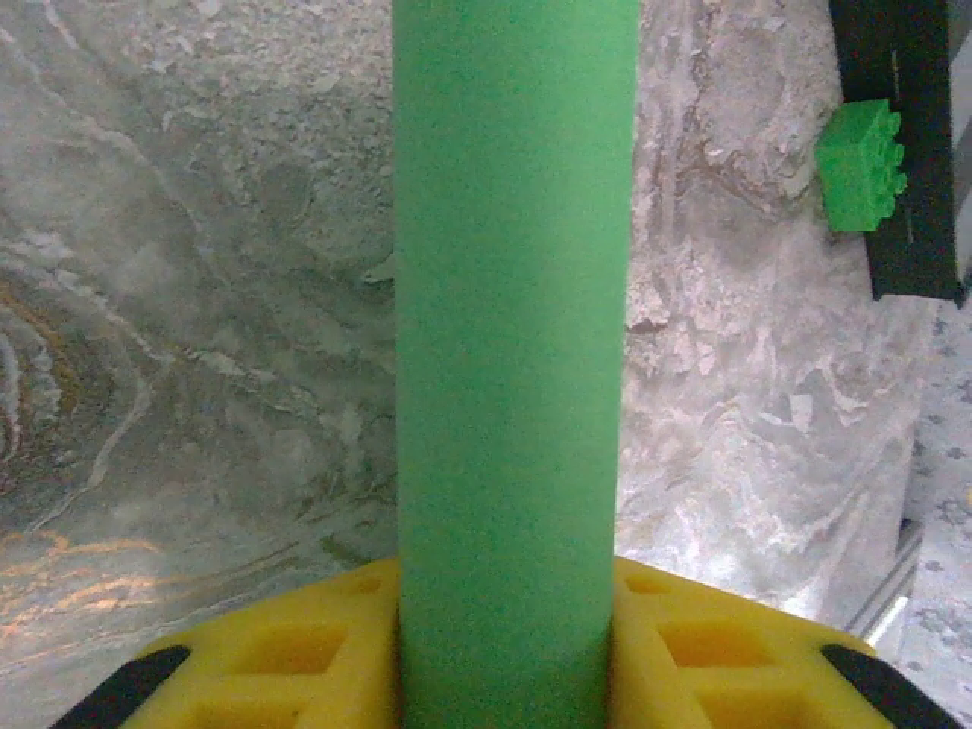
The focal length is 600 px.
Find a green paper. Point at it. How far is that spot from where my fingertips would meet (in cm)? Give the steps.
Where the fingertips would meet: pixel (501, 589), depth ≈ 9.3 cm
Green paper: pixel (514, 90), depth ≈ 4.9 cm
Ahead = object depth − fingertip depth = 4.9 − 9.3 = -4.4 cm
Right of the fingertips ≈ 0.0 cm
Down from the fingertips ≈ -5.8 cm
Distance = √(ahead² + right² + down²) = √((-4.4)² + 0.0² + (-5.8)²) = 7.3 cm
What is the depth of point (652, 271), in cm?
20.0
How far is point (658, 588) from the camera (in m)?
0.078
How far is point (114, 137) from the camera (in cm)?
9.6
